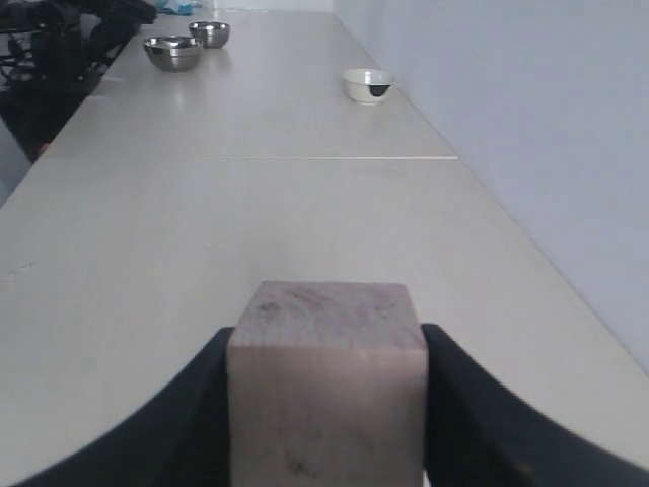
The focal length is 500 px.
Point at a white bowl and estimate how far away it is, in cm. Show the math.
Position in the image: (366, 85)
Opposite edges: (345, 86), (390, 86)
Size in the image = 390 - 345 = 45 px
Real size ≈ 10.5 cm
Depth = focal length · real size / size in the image = 500 · 10.5 / 45 = 116.7 cm
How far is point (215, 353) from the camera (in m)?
0.10
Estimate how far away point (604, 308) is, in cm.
55.9
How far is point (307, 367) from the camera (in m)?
0.10
